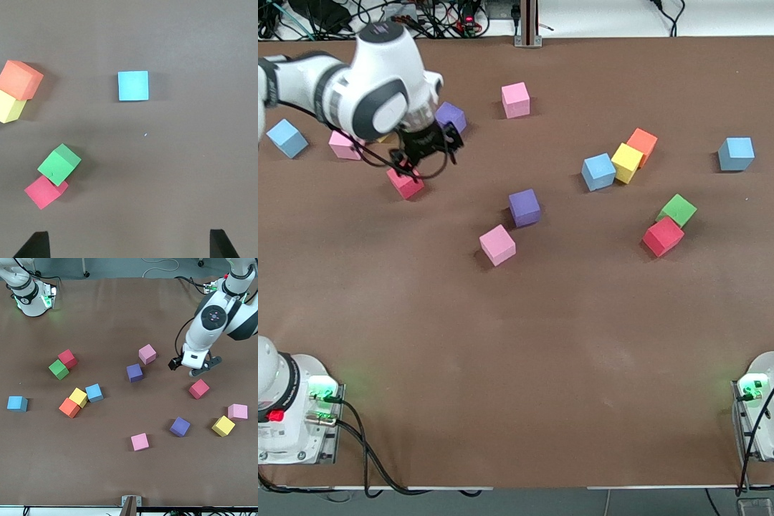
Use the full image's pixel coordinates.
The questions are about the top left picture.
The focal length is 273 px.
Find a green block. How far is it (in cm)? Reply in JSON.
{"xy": [59, 164], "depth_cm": 58.9}
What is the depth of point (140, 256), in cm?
70.1
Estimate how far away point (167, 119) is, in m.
0.626
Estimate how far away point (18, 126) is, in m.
0.636
